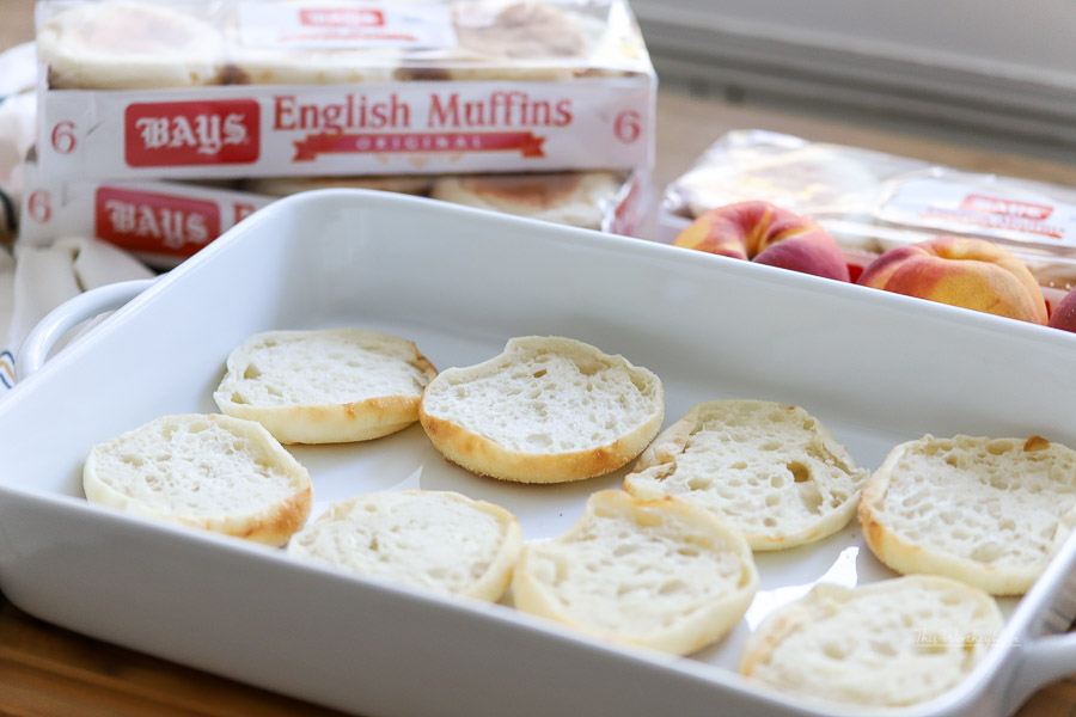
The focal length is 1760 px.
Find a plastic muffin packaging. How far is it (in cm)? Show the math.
Location: (228, 202)
Opposite edges: (23, 216), (649, 192)
Apparent size = sqrt((649 - 23)**2 + (216 - 192)**2) = 626 px
Physical size ~ 28.5 cm
Depth = focal length * physical size / apparent size = 1760 * 28.5 / 626 = 80.1 cm
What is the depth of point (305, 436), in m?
0.666
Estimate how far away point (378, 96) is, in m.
0.788
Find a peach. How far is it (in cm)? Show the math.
Location: (960, 277)
Opposite edges: (867, 265), (1041, 292)
Apparent size = sqrt((1041 - 867)**2 + (292 - 265)**2) = 176 px
Physical size ~ 6.9 cm
Depth = focal length * physical size / apparent size = 1760 * 6.9 / 176 = 69.0 cm
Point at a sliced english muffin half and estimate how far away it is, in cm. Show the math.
Location: (874, 641)
Opposite edges: (740, 660), (1001, 624)
Apparent size = sqrt((1001 - 740)**2 + (660 - 624)**2) = 263 px
Physical size ~ 8.2 cm
Depth = focal length * physical size / apparent size = 1760 * 8.2 / 263 = 54.9 cm
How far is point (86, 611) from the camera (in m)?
0.570
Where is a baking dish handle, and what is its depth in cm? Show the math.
Location: (72, 319)
Opposite edges: (14, 366), (154, 279)
Apparent size = sqrt((154 - 14)**2 + (366 - 279)**2) = 165 px
Physical size ~ 6.2 cm
Depth = focal length * physical size / apparent size = 1760 * 6.2 / 165 = 66.1 cm
